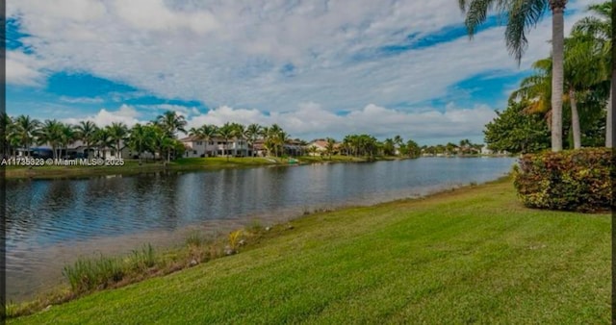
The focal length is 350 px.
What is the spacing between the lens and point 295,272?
703 cm

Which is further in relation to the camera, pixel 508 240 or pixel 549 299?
pixel 508 240

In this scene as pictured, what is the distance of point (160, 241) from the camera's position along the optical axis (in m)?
16.5

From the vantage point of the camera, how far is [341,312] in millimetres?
5277

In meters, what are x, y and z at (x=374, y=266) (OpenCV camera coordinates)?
(1.35, 2.10, 7.08)

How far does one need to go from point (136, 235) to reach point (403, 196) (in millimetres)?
20298

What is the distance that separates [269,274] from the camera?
7074 mm

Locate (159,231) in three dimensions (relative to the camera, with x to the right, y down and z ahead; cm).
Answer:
(-792, 367, 1875)

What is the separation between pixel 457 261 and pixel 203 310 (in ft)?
16.1

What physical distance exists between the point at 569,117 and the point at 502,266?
28153 mm

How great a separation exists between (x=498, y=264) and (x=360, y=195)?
2410 centimetres

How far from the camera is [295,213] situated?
73.4ft

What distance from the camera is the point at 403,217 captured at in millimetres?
13109

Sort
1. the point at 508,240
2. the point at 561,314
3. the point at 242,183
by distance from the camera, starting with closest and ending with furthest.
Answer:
the point at 561,314 < the point at 508,240 < the point at 242,183

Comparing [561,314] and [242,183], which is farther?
[242,183]

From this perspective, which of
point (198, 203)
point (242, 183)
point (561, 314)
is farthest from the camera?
point (242, 183)

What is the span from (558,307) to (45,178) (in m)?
62.7

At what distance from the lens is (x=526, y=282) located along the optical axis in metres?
5.91

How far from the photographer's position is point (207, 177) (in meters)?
53.0

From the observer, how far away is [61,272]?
40.6ft

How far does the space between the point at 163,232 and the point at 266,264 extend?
41.3 ft

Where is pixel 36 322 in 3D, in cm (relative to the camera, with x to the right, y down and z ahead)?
(-494, 291, 639)

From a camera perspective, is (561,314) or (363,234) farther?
(363,234)
